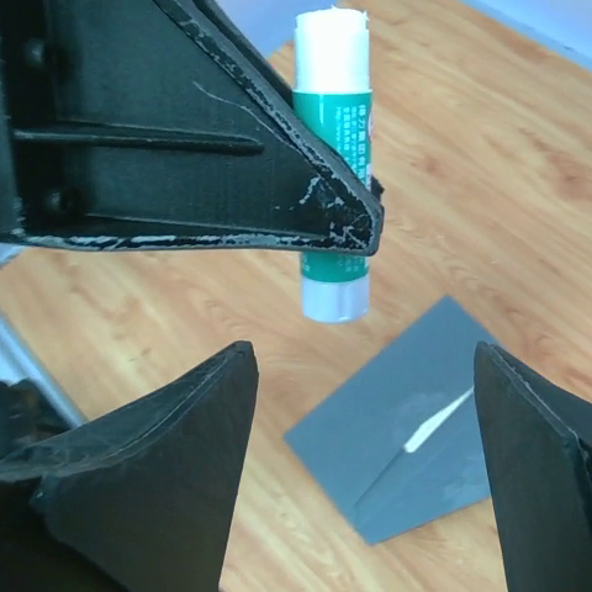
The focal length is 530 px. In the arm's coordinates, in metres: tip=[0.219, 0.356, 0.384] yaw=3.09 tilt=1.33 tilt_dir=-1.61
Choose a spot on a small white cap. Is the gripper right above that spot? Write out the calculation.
Small white cap: at (336, 302)
Spot straight below the gripper: (388, 490)
Offset right in the image ≈ -0.001 m
Offset up in the image ≈ 0.010 m
Image right, in the arm's axes = (cos(yaw), sin(yaw)) = (cos(3.09), sin(3.09)) = (-0.999, 0.052)
Image up, in the arm's axes = (-sin(yaw), cos(yaw)) = (-0.052, -0.999)
Move = offset right × image right + offset up × image up = -0.001 × (-0.999, 0.052) + 0.010 × (-0.052, -0.999) = (0.000, -0.010) m
New position = tip + move = (0.219, 0.356) + (0.000, -0.010) = (0.219, 0.346) m
Distance to move = √(0.000² + (-0.010)²) = 0.010 m
Lined up (within 0.02 m)? 0.010 < 0.02, so yes
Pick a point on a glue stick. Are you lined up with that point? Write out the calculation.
Glue stick: at (332, 36)
Spot straight below the gripper: (388, 490)
Offset right in the image ≈ 0.004 m
Offset up in the image ≈ 0.053 m
Image right, in the arm's axes = (cos(yaw), sin(yaw)) = (cos(3.09), sin(3.09)) = (-0.999, 0.052)
Image up, in the arm's axes = (-sin(yaw), cos(yaw)) = (-0.052, -0.999)
Move = offset right × image right + offset up × image up = 0.004 × (-0.999, 0.052) + 0.053 × (-0.052, -0.999) = (-0.007, -0.053) m
New position = tip + move = (0.219, 0.356) + (-0.007, -0.053) = (0.212, 0.303) m
Distance to move = √((-0.007)² + (-0.053)²) = 0.053 m
Lined up (within 0.02 m)? 0.053 ≥ 0.02, so no
